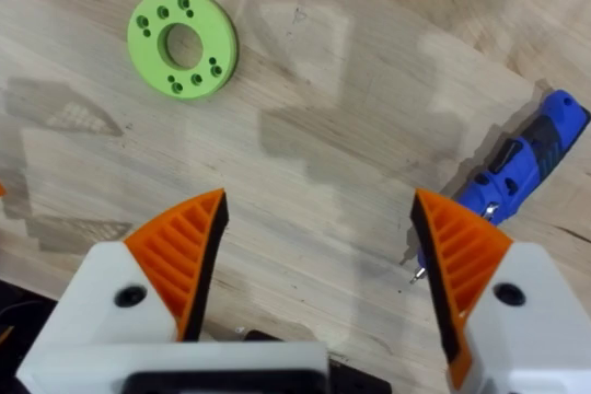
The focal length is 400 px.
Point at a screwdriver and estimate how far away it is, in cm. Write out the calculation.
Position in the image: (513, 164)
Edge pixels: (505, 140), (547, 177)
Apparent size = √((547 - 505)² + (177 - 140)²) = 56 px
Physical size ≈ 5.0 cm
Depth = focal length × physical size / apparent size = 400 × 5.0 / 56 = 35.7 cm
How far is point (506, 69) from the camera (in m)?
0.361
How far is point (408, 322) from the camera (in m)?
0.478
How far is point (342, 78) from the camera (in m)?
0.365
